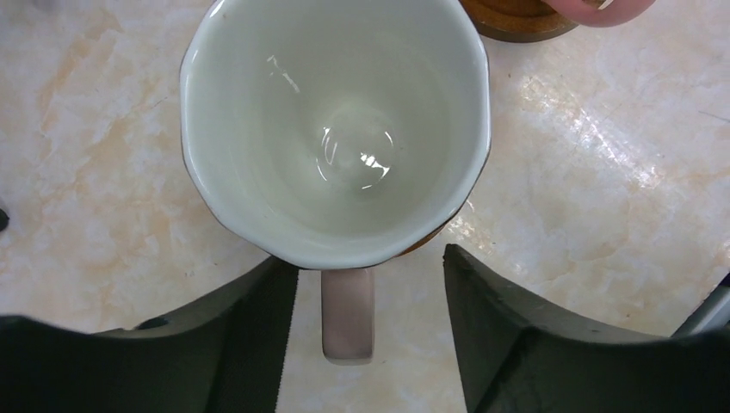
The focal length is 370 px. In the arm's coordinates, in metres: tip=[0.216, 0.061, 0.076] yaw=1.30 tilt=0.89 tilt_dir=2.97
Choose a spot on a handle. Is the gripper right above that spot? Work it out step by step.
Handle: pixel (616, 17)
Spot straight below the gripper: (371, 254)
Gap right in the image ≈ 0.091 m
Gap up in the image ≈ 0.088 m
Image right, in the arm's axes = (cos(yaw), sin(yaw)) = (cos(1.30), sin(1.30)) = (0.267, 0.964)
Image up, in the arm's axes = (-sin(yaw), cos(yaw)) = (-0.964, 0.267)
Move = gap right × image right + gap up × image up = 0.091 × (0.267, 0.964) + 0.088 × (-0.964, 0.267) = (-0.061, 0.111) m
Goal = tip + move = (0.216, 0.061) + (-0.061, 0.111) = (0.155, 0.172) m
Length of the move = √((-0.061)² + 0.111²) = 0.127 m
Lined up (within 0.02 m)? 0.127 ≥ 0.02, so no
